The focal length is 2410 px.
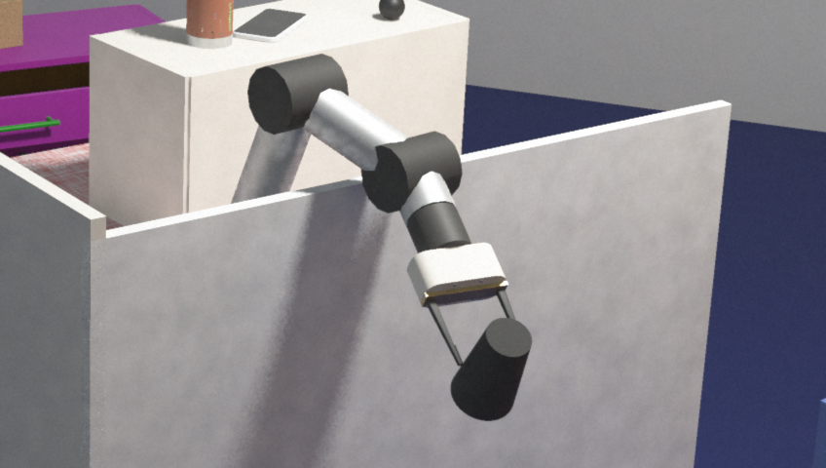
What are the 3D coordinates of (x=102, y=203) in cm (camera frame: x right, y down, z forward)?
(-45.0, -4.4, 348.6)

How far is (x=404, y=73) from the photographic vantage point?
354.1 cm

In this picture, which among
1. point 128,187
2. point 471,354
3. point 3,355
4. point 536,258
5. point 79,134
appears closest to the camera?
point 471,354

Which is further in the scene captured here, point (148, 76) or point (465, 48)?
point (465, 48)

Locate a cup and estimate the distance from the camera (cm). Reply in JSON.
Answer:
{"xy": [493, 370], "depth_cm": 269.2}

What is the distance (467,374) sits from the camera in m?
2.726

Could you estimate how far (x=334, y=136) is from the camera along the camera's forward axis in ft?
9.380

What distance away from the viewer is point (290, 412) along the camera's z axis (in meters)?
2.965

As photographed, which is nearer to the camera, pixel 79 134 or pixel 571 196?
pixel 571 196

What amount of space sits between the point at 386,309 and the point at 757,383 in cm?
203.3

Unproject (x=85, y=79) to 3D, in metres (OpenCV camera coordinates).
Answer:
(-0.670, -0.316, 4.917)

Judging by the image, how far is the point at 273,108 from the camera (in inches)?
112.43

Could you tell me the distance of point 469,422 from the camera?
3167mm

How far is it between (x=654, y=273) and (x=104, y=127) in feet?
2.662

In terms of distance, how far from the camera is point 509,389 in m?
2.720

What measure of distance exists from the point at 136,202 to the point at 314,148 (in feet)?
0.872

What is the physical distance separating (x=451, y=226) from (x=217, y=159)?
63.7 centimetres

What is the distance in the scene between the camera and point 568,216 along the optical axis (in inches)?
124.30
